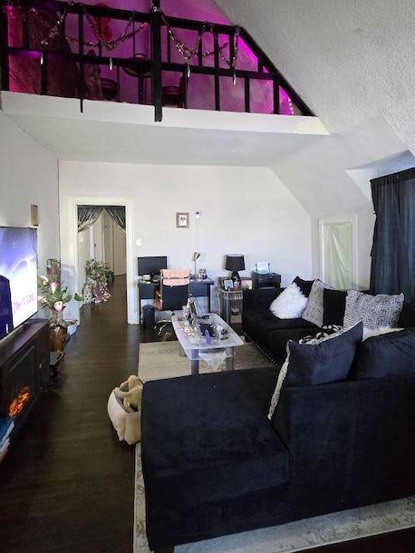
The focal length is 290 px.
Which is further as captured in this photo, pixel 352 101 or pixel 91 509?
pixel 352 101

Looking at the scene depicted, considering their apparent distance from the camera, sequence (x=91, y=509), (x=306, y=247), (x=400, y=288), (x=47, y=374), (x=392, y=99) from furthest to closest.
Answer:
(x=306, y=247) > (x=400, y=288) > (x=47, y=374) > (x=392, y=99) > (x=91, y=509)

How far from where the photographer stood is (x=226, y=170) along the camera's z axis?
16.2ft

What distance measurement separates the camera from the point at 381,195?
11.9ft

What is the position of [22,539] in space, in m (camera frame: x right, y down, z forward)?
(-0.91, 1.26, 1.62)

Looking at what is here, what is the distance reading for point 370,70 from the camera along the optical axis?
7.30 feet

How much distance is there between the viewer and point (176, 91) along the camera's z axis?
407 cm

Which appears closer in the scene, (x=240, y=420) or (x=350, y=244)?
(x=240, y=420)

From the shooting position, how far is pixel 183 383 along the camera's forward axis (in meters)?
2.21

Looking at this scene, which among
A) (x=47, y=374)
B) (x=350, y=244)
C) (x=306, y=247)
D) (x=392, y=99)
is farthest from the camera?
(x=306, y=247)

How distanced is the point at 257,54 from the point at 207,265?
327cm

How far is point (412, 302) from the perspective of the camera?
9.26 feet

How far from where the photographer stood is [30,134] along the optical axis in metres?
3.17

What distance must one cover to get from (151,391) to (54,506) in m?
0.74

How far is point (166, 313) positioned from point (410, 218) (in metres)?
3.78

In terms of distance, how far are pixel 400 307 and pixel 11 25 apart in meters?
4.87

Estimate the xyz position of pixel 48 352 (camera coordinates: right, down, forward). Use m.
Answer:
(-1.56, 0.70, 2.94)

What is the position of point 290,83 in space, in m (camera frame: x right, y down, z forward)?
(0.97, -2.27, 3.09)

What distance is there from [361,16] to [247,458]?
2.96m

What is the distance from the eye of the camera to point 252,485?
1516 millimetres

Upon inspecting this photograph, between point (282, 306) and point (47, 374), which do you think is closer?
point (47, 374)

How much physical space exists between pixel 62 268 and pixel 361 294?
13.9 feet

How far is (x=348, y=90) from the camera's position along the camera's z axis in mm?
2544
